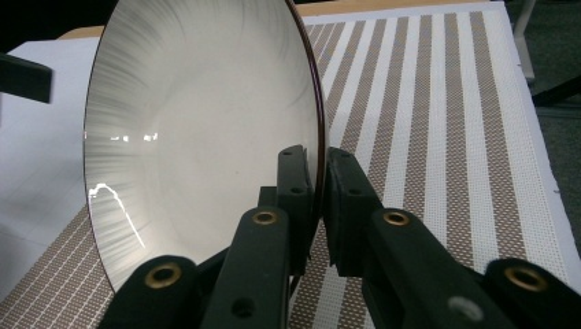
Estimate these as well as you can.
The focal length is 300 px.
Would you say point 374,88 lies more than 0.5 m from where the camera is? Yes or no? No
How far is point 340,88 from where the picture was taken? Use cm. Point 340,88 sits about 25.5 cm away.
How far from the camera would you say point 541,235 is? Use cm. I'd estimate 14.2 cm.
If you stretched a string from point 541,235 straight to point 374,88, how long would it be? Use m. I get 0.149 m.
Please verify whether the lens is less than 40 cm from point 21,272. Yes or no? Yes
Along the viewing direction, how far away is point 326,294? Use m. Roughly 0.144 m.
